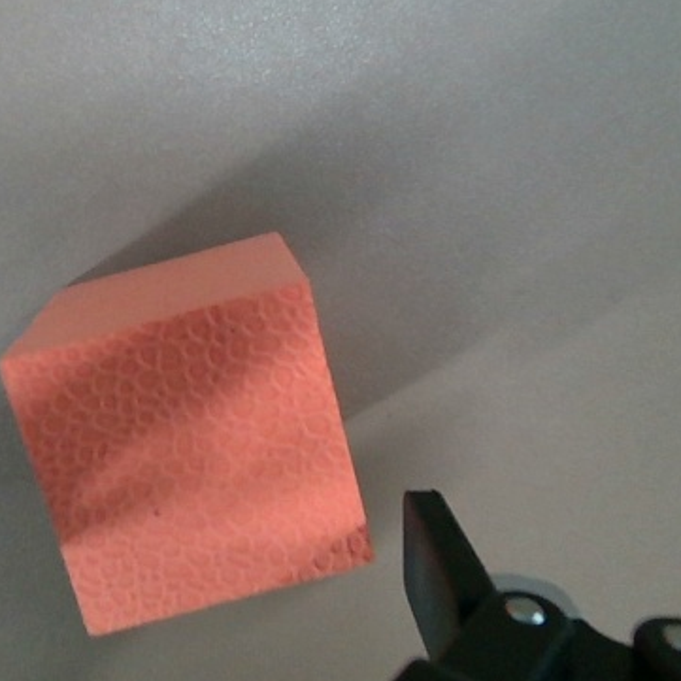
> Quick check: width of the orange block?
5.7 cm
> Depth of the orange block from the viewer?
13.5 cm
